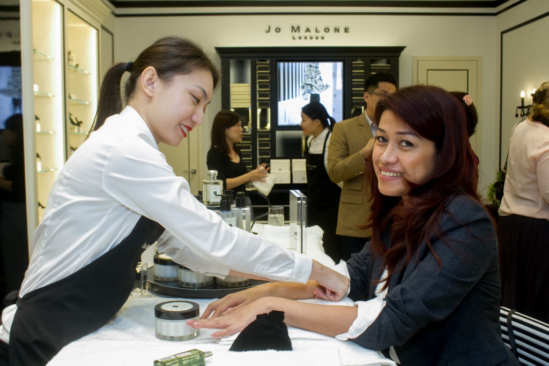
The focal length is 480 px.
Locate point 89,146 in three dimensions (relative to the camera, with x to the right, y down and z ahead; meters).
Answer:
(-0.44, -0.09, 1.13)

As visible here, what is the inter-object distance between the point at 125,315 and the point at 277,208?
1.74 metres

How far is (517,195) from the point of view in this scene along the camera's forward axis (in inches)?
110

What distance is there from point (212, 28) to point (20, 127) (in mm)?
3521

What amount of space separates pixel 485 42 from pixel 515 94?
93cm

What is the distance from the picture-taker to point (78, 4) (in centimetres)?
455

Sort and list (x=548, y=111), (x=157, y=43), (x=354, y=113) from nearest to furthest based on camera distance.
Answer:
(x=157, y=43) → (x=548, y=111) → (x=354, y=113)

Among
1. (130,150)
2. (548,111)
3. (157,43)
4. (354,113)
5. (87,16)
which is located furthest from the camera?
(354,113)

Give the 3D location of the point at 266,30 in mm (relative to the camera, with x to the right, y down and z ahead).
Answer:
(-100, -1971, 6156)

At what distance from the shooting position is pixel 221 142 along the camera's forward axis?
3598mm

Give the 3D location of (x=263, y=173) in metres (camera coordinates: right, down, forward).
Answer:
(-0.08, -0.06, 3.35)

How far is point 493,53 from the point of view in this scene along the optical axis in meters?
6.29

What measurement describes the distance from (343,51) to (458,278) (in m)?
5.01

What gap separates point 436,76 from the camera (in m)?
6.20

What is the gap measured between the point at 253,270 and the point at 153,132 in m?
0.47

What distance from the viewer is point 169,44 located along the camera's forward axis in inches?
51.0

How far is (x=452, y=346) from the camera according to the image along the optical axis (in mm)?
1188

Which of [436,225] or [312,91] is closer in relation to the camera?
[436,225]

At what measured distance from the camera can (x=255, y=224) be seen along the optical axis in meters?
3.05

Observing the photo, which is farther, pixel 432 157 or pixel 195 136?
pixel 195 136

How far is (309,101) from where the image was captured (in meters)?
5.84

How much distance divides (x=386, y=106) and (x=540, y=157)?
1658 mm

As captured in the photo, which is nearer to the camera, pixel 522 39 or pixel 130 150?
pixel 130 150
